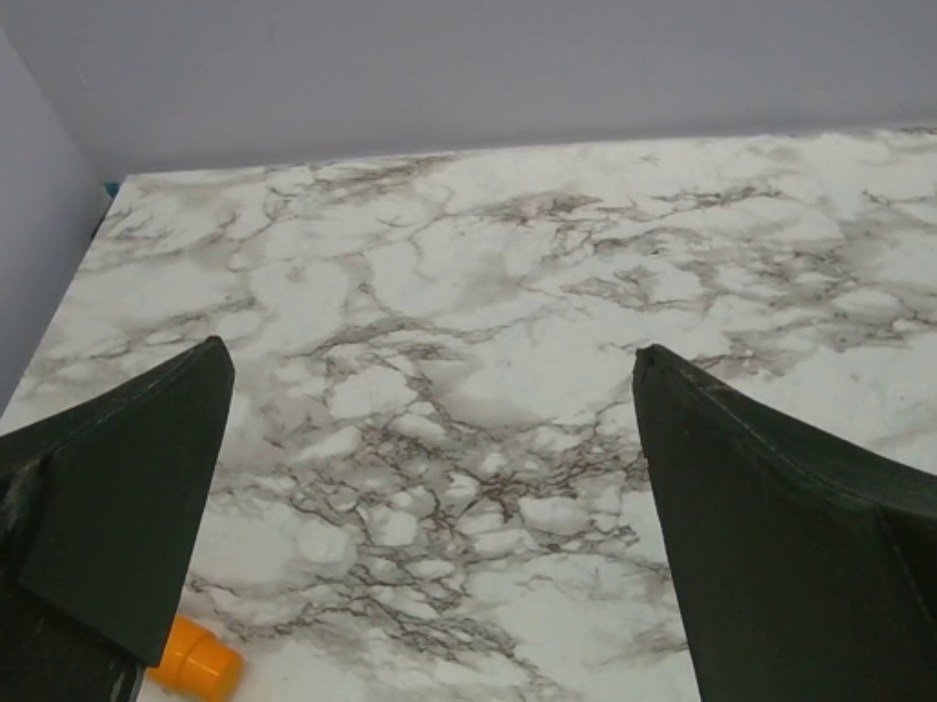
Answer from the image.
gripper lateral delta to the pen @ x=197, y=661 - 12.5 cm to the left.
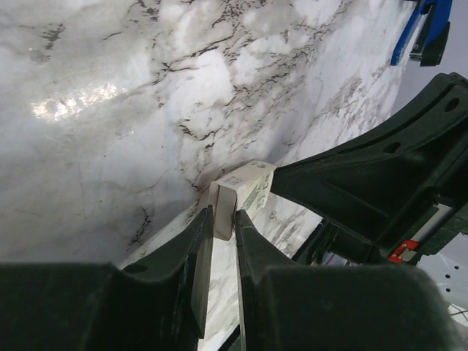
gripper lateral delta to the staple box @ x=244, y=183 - 1.1 cm to the right.
